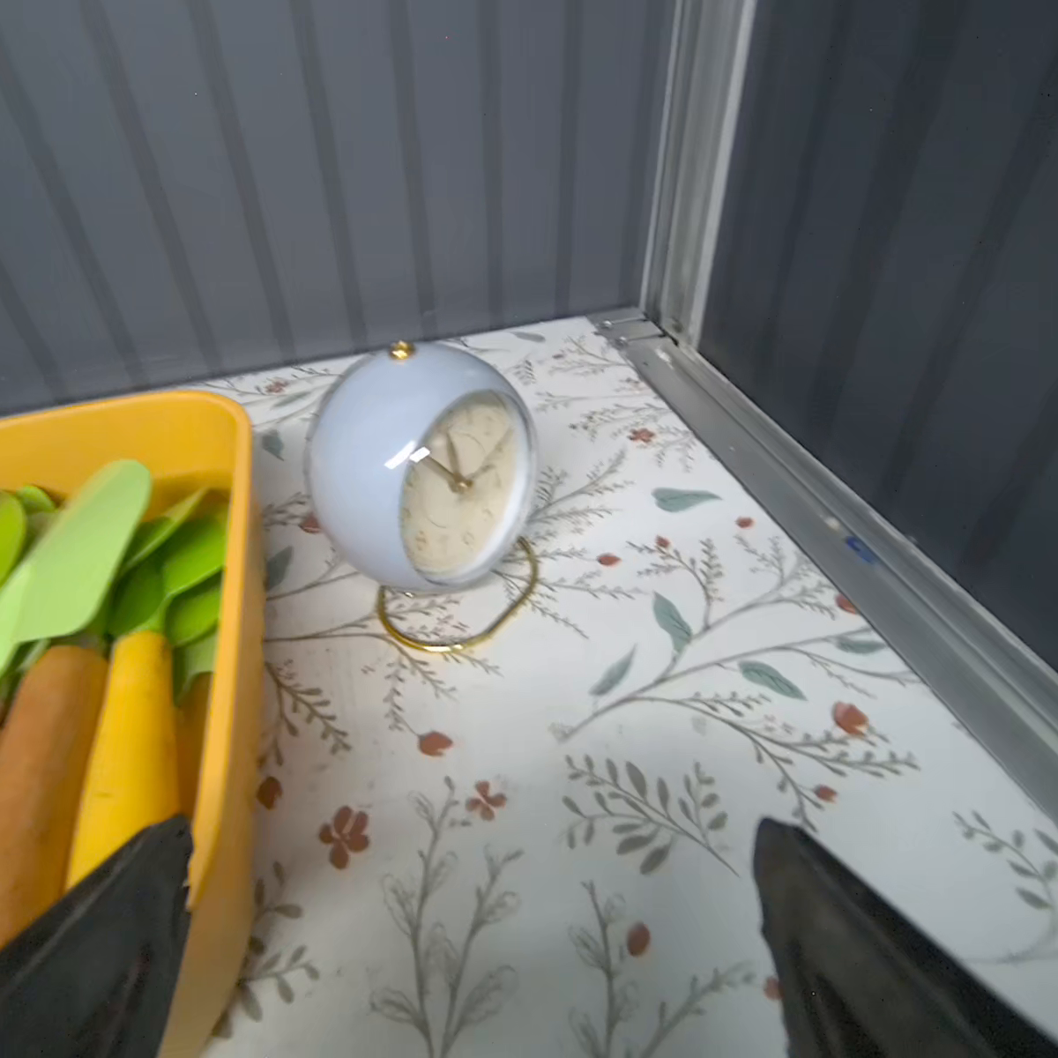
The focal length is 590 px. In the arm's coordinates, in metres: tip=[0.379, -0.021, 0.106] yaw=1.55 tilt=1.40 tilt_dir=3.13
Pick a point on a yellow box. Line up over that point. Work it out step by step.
Yellow box: at (227, 641)
Going straight down, the gripper lands at: (499, 1045)
Offset right in the image ≈ -0.072 m
Offset up in the image ≈ 0.067 m
Image right, in the arm's axes = (cos(yaw), sin(yaw)) = (cos(1.55), sin(1.55)) = (0.021, 1.000)
Image up, in the arm's axes = (-sin(yaw), cos(yaw)) = (-1.000, 0.021)
Move = offset right × image right + offset up × image up = -0.072 × (0.021, 1.000) + 0.067 × (-1.000, 0.021) = (-0.069, -0.071) m
New position = tip + move = (0.379, -0.021) + (-0.069, -0.071) = (0.310, -0.092) m
Distance to move = √((-0.069)² + (-0.071)²) = 0.099 m
Lined up before the move (within 0.02 m)? 0.099 ≥ 0.02, so no
